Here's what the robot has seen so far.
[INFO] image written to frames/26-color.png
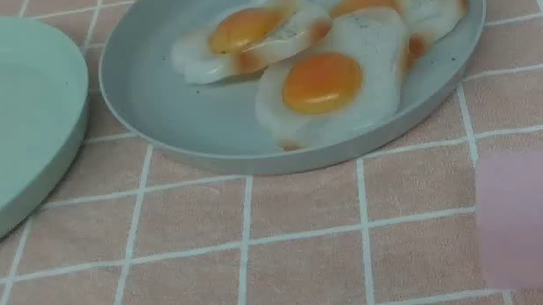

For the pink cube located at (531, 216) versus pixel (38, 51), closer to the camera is the pink cube located at (531, 216).
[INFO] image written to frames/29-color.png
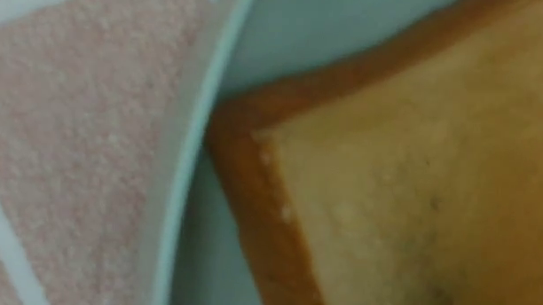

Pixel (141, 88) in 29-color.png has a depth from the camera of 4.8 inches.
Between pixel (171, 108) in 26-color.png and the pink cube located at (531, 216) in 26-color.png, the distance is 8.6 inches.
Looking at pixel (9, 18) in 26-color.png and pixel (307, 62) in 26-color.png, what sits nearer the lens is pixel (307, 62) in 26-color.png.
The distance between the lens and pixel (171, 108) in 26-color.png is 17.5 inches.
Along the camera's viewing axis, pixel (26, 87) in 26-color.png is 19.2 inches out.
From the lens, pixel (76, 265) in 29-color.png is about 4.7 inches away.
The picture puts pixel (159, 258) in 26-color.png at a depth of 14.5 inches.
